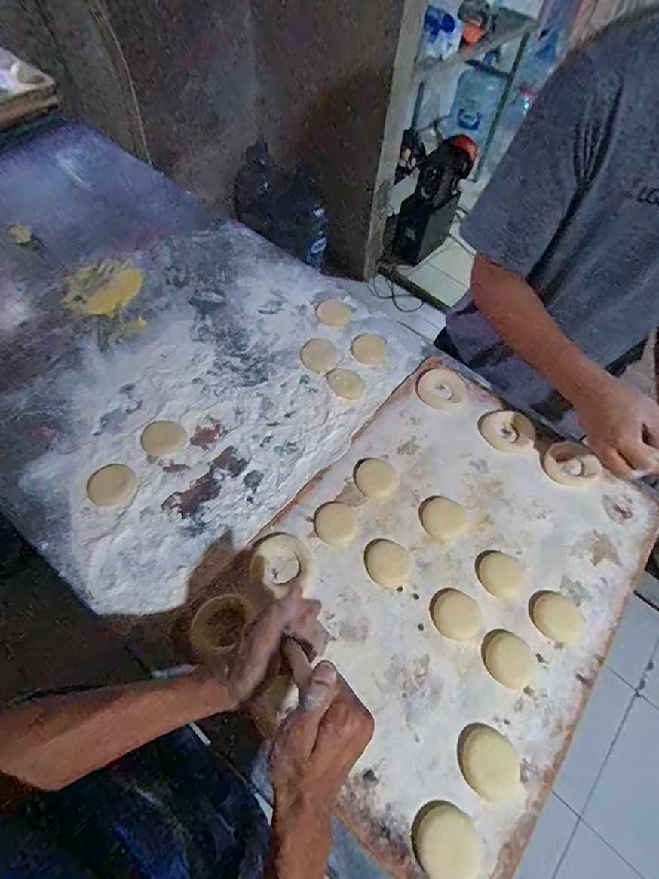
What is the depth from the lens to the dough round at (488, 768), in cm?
44.5
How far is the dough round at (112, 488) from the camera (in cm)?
56.9
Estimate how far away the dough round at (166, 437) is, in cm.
61.4
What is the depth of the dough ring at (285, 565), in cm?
53.5
